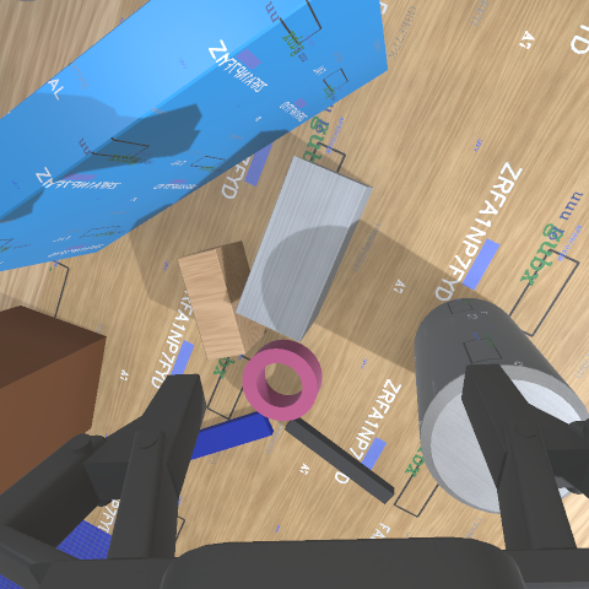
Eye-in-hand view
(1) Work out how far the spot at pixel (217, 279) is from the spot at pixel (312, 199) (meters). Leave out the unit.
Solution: 0.07
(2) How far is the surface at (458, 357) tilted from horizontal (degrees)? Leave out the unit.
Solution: 90
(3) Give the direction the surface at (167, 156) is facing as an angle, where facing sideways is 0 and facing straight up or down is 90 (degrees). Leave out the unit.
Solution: 0
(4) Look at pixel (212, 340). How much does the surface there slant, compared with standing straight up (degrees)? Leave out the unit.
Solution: 90
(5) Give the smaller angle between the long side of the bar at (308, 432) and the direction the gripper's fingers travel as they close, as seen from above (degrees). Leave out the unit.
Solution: 38
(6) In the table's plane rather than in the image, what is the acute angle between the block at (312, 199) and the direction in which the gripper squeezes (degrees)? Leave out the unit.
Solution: 65
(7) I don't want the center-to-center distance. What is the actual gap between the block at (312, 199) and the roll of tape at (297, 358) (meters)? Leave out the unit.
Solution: 0.02
